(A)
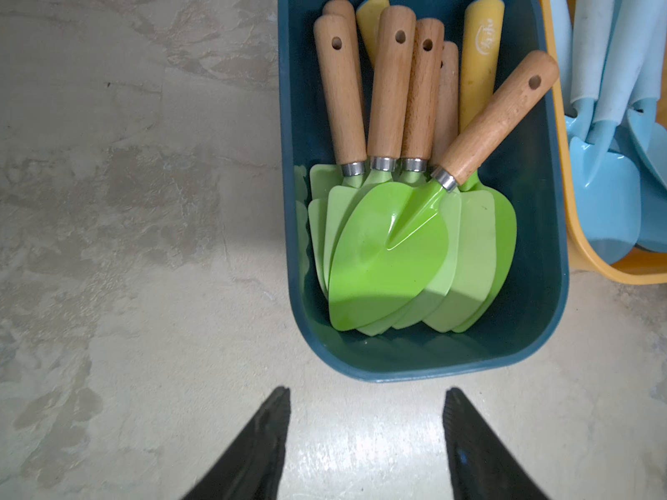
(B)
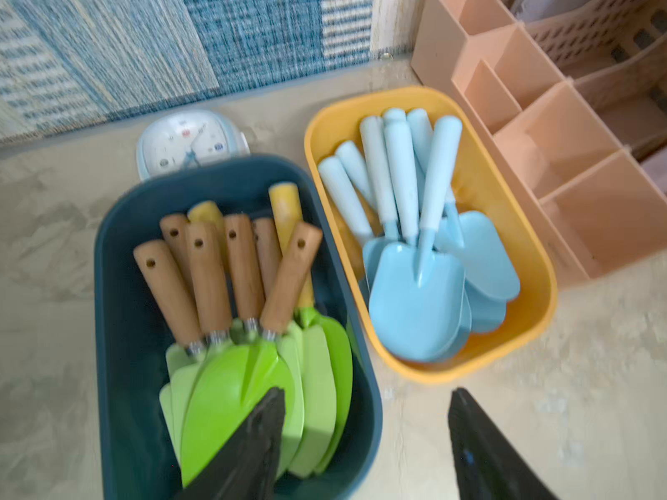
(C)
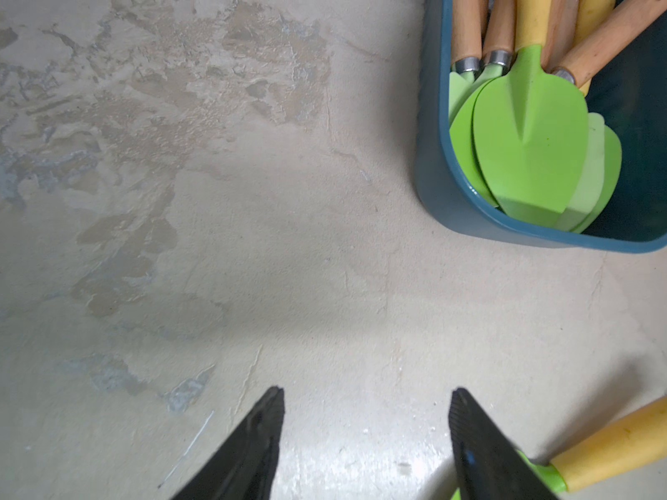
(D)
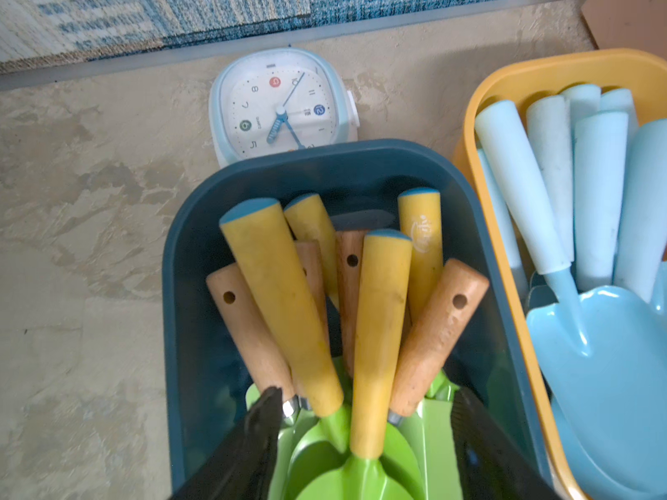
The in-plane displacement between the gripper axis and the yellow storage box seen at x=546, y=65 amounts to 10.8 centimeters to the right and 10.2 centimeters up.
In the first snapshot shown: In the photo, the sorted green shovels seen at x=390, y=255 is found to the right of the gripper.
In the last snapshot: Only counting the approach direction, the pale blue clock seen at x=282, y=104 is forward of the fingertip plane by 14.4 centimeters.
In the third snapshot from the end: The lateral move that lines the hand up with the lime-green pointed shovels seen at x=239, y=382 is 9.7 centimeters to the left.
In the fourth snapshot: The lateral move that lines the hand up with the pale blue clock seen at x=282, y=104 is 5.9 centimeters to the left.
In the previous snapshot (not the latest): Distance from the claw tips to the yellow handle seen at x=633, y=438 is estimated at 19.6 centimeters.
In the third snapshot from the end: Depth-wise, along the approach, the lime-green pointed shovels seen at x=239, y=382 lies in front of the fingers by 7.8 centimeters.
